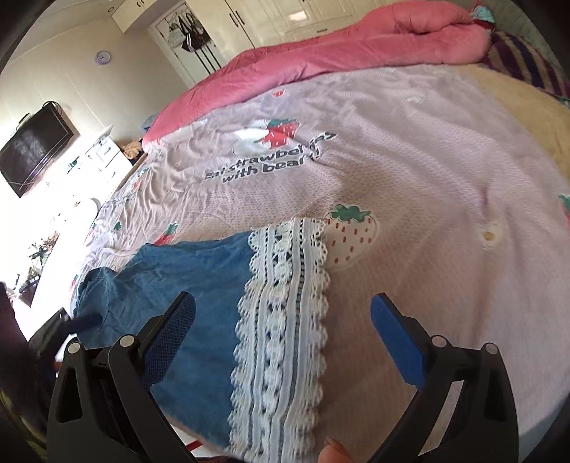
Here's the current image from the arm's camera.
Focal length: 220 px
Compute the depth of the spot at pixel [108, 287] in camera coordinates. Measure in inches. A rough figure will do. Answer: Approx. 11 inches.
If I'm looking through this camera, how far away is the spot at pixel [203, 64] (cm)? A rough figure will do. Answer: Approx. 244 centimeters.
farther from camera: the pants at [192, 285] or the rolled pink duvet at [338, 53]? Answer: The rolled pink duvet.
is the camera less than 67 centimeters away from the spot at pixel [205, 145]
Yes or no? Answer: Yes.
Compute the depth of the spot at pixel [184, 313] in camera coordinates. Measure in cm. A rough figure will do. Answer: Approx. 9 centimeters.
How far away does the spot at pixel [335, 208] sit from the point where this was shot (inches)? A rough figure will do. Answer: Approx. 8 inches.
